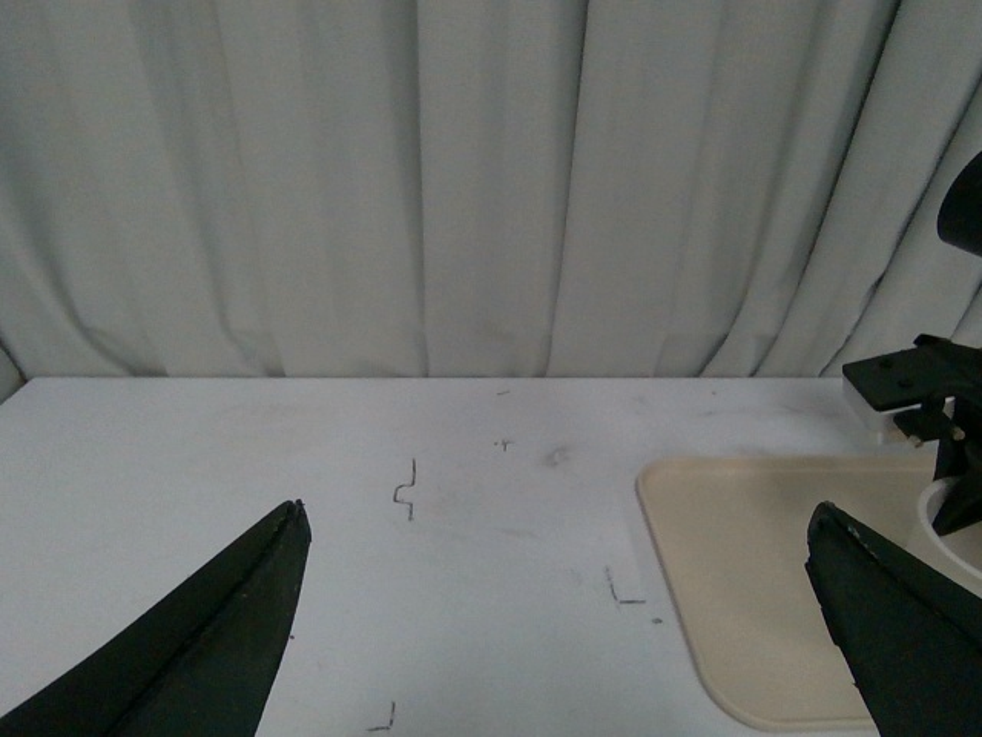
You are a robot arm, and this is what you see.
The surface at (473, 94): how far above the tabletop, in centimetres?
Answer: 27.3
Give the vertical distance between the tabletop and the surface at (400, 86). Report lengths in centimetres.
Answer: 27.6
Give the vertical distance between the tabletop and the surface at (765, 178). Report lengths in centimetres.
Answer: 21.0
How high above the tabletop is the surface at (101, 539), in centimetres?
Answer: 0.0
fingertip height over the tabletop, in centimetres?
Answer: 25.3
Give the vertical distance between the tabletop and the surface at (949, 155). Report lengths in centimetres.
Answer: 23.2
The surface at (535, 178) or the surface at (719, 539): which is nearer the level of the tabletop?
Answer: surface at (719, 539)
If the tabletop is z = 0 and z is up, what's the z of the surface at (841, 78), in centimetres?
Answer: 28.8
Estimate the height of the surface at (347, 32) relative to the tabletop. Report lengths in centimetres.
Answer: 31.2
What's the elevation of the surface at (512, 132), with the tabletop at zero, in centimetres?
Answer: 24.6
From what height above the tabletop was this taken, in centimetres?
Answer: 32.3
